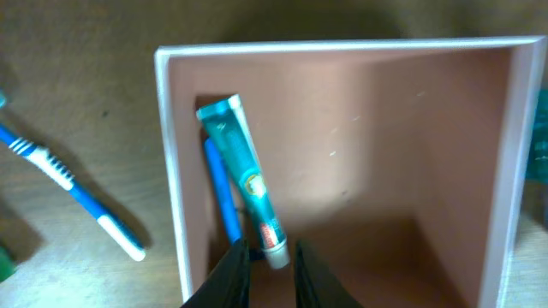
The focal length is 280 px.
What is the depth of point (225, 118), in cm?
20.9
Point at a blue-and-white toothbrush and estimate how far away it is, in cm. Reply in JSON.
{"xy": [35, 153], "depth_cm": 20.5}
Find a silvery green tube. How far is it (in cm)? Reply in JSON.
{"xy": [221, 116], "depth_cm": 20.9}
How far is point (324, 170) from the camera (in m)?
0.24
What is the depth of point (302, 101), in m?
0.23
